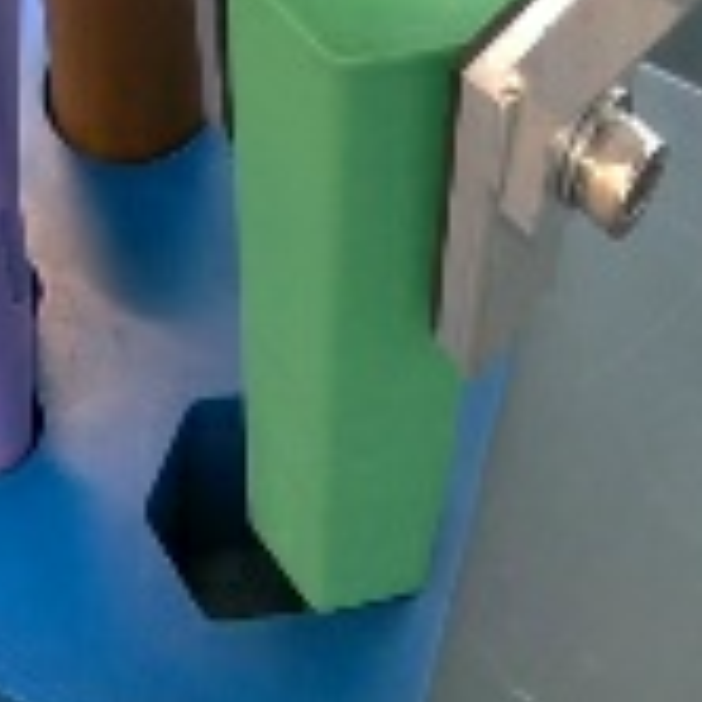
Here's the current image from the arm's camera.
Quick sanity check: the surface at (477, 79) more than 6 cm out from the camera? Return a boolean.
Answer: True
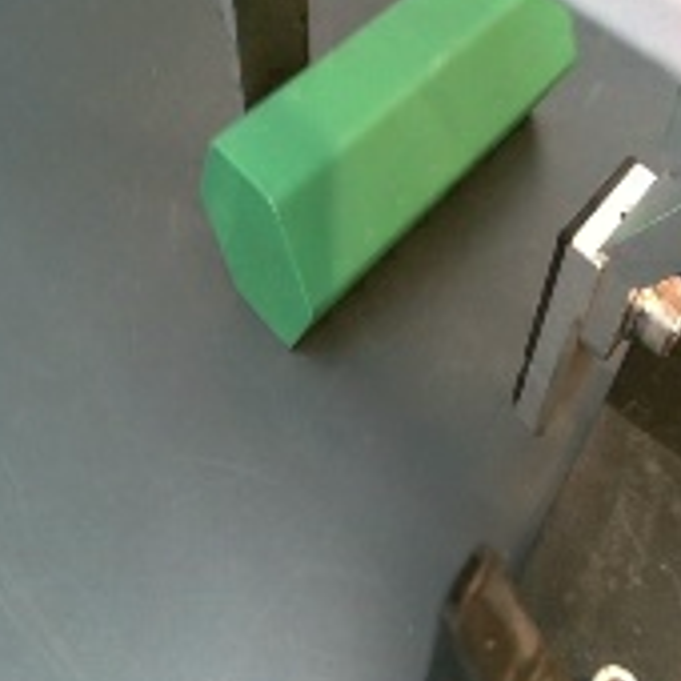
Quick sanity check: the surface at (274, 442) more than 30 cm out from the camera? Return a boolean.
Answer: False
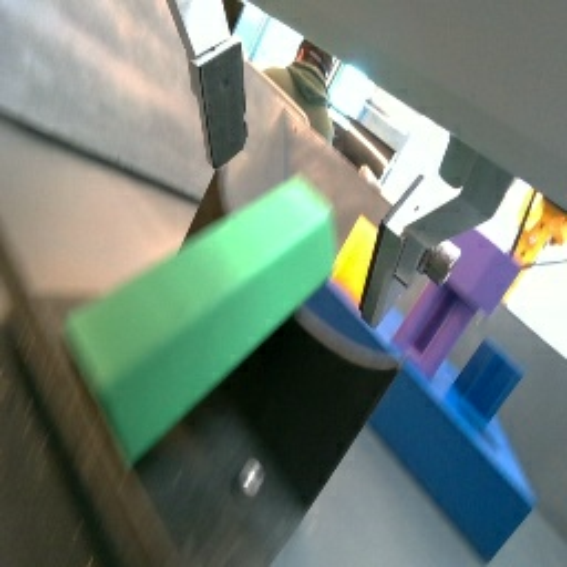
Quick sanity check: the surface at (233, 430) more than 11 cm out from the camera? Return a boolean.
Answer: True
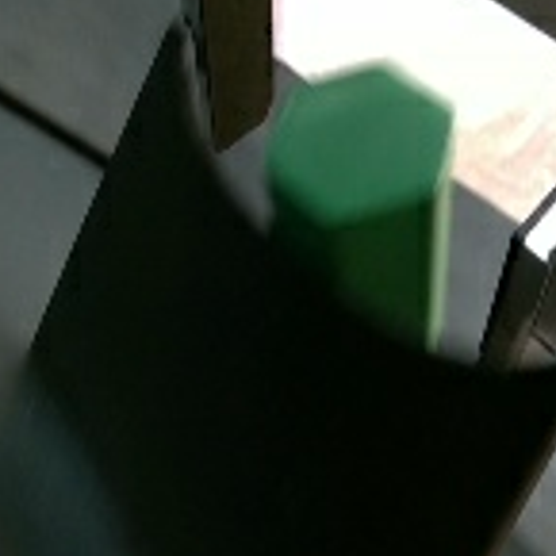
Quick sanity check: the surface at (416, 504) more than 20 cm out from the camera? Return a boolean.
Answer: False
